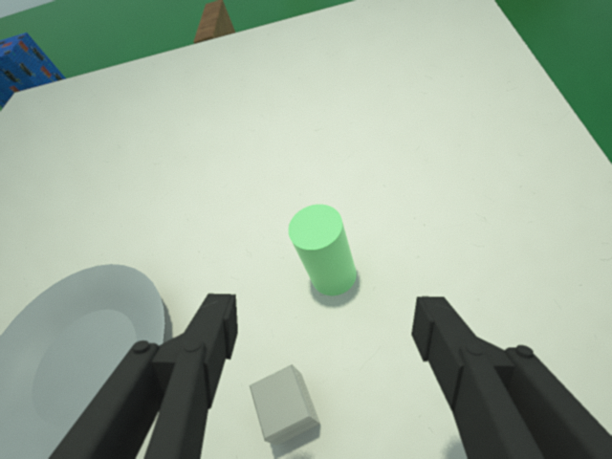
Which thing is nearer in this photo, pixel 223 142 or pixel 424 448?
pixel 424 448

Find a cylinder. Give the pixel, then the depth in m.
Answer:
(323, 249), 0.234 m

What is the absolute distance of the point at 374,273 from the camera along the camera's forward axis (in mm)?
291

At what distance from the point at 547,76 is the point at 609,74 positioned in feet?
5.263

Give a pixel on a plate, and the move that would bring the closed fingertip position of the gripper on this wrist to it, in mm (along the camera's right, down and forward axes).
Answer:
(70, 352), offset (-209, 71, 168)

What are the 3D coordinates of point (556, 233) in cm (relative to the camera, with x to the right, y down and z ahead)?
(18.6, 0.3, 27.3)

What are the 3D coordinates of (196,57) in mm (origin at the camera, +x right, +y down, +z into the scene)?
(-173, -272, 581)

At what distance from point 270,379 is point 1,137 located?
24.92 inches

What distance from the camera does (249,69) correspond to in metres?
0.520

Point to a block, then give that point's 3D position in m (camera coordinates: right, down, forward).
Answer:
(283,405), at (-0.014, 0.108, 0.224)

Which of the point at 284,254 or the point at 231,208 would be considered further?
the point at 231,208

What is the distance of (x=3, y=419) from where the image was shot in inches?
11.08

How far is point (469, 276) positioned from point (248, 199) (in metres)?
0.217

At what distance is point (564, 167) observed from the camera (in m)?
0.303

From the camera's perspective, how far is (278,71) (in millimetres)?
498

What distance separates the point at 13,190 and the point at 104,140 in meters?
0.134

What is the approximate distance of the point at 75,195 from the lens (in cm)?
44.8

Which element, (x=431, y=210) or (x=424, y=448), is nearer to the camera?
(x=424, y=448)

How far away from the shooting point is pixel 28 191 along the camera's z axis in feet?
1.569

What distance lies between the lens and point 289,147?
1.319ft
